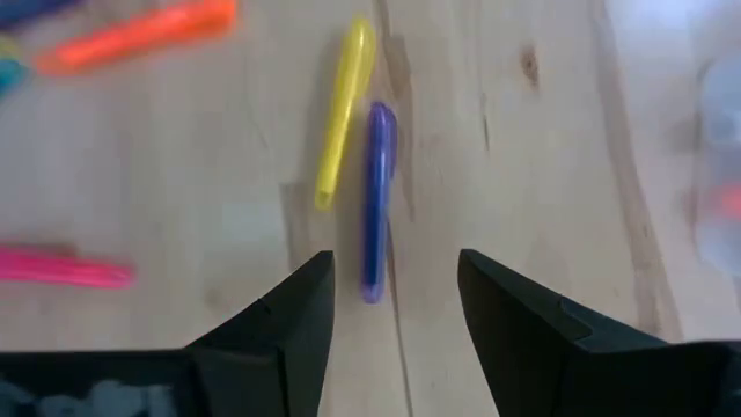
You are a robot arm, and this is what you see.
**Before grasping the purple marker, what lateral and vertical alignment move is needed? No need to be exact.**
Left: 7 millimeters; up: 1 millimeter

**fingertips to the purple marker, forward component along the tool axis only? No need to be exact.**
~62 millimeters

